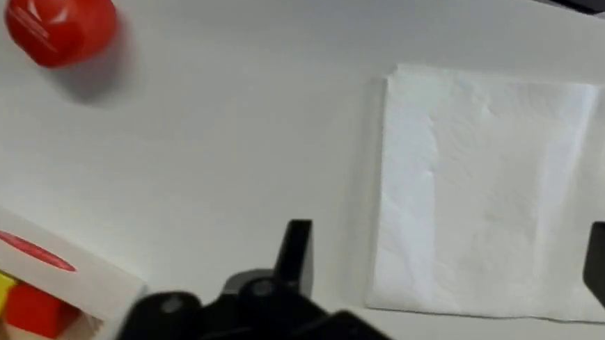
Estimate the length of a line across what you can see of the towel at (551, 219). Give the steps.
Real size ≈ 18.2 cm
Endpoints: (541, 318), (566, 83)
Apparent size = √((566 − 541)² + (318 − 83)²) = 236 px
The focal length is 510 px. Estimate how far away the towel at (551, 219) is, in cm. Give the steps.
Depth = focal length × real size / apparent size = 510 × 18.2 / 236 = 39.3 cm
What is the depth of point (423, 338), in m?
0.396
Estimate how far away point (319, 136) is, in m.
0.364
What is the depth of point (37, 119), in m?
0.344
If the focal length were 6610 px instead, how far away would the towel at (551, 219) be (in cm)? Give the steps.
Depth = focal length × real size / apparent size = 6610 × 18.2 / 236 = 509.8 cm
